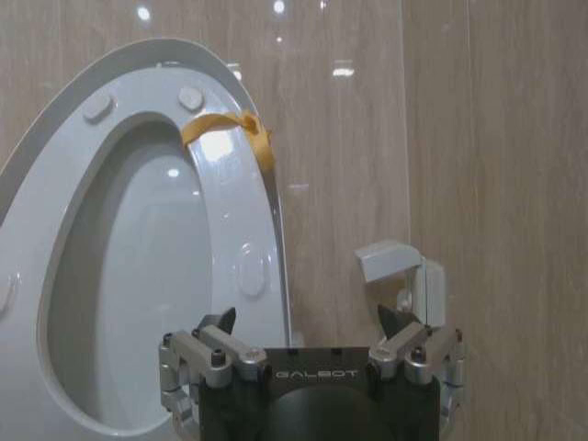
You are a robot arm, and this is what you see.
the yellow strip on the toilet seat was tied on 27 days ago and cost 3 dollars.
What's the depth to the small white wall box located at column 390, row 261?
52.3 centimeters.
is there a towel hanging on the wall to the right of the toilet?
no, there isn't
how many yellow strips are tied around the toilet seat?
just one
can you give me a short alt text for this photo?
a robot gripper in front of a white toilet seat with a yellow strip tied to it, against a shiny beige wall.
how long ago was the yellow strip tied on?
27 days ago
